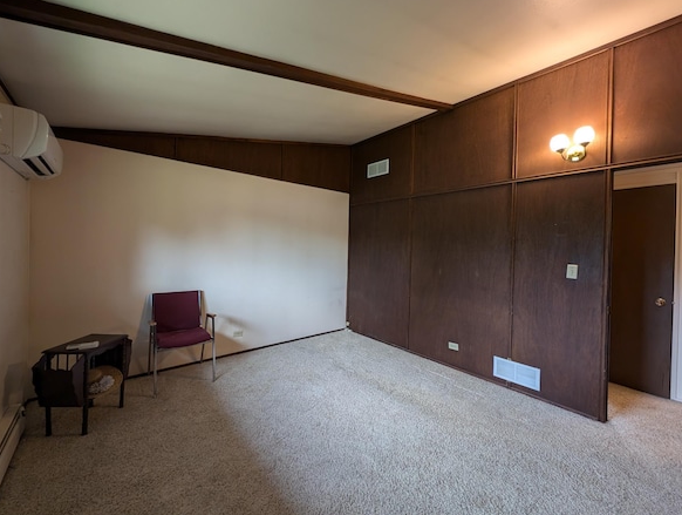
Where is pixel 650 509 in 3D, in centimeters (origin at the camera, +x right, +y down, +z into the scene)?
(160, 130, 174)

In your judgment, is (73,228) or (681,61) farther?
(73,228)

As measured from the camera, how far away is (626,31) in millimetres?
2312

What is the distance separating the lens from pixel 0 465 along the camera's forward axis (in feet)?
6.34

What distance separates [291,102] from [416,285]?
2455 mm

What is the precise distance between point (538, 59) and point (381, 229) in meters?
2.49

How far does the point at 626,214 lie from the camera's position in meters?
3.39

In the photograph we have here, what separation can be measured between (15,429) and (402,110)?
413 cm

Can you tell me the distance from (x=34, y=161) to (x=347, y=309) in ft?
12.7

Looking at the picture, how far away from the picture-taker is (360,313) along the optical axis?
16.2ft

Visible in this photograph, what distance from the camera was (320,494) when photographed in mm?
1858

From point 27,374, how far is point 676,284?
5804mm

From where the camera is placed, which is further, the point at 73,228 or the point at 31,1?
the point at 73,228

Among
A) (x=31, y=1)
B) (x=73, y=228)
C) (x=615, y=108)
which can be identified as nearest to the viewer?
(x=31, y=1)

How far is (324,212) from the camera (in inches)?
191

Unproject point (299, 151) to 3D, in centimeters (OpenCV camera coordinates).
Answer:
(-56, -144, 458)

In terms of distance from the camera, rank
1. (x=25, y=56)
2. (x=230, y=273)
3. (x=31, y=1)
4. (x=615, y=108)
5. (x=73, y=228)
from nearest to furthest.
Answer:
(x=31, y=1) → (x=25, y=56) → (x=615, y=108) → (x=73, y=228) → (x=230, y=273)

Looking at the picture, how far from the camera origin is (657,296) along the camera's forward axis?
320 centimetres

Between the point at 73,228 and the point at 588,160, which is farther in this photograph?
the point at 73,228

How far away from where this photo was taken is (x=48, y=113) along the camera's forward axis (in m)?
2.83

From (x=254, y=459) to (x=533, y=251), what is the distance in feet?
8.95

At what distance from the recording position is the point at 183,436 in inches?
94.4

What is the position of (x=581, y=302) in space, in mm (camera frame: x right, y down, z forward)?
(1929, 354, 2679)
